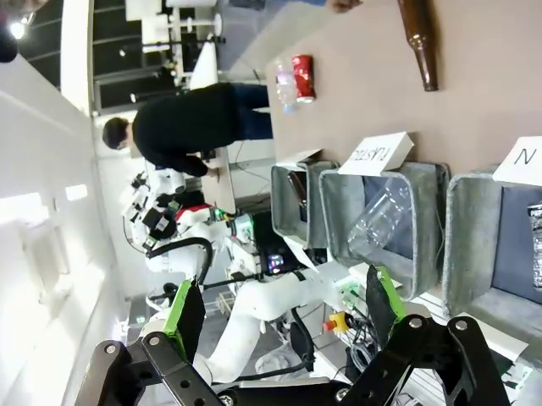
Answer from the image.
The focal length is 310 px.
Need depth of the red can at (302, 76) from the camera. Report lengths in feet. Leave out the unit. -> 2.5
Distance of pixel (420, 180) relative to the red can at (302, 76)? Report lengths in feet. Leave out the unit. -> 1.6
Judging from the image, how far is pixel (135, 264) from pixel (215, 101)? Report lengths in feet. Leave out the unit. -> 15.7
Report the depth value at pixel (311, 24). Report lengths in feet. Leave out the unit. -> 6.8
